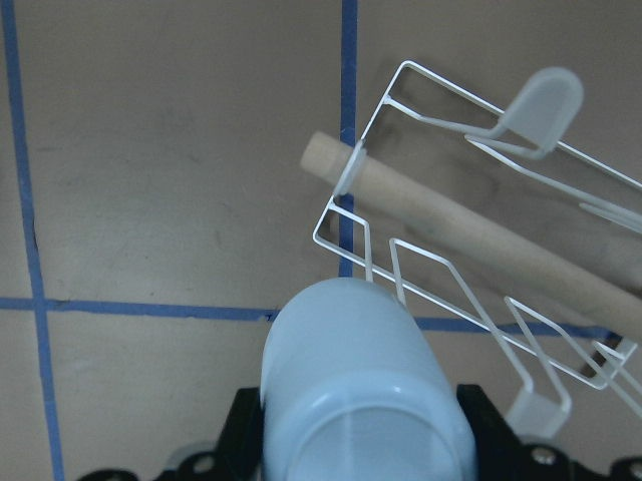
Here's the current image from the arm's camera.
Is the point at x=114, y=156 in excess of 10 centimetres from the lens?
=> Yes.
Say the depth of the point at x=320, y=344. (in cm)
=> It's about 14.1 centimetres away.
Please determine whether the point at x=524, y=309 is closer to the camera than the point at x=15, y=386.
=> Yes.
i need the depth for the point at x=159, y=372
(in cm)
=> I'd say 36.3 centimetres.
What is the direct line distance between the point at x=159, y=372 and the point at x=524, y=309? (in cm)
=> approx 27.8 centimetres
Please tell me the depth of the point at x=509, y=78 as seen from the camera. (in cm)
=> Somewhere near 29.9 centimetres.
From where this photo was taken, how far away is the point at x=146, y=87? (in cm)
=> Looks like 32.1 centimetres.
Calculate the distance from the point at x=114, y=156 to the point at x=15, y=386. (in cm)
=> My estimate is 21.2 centimetres.
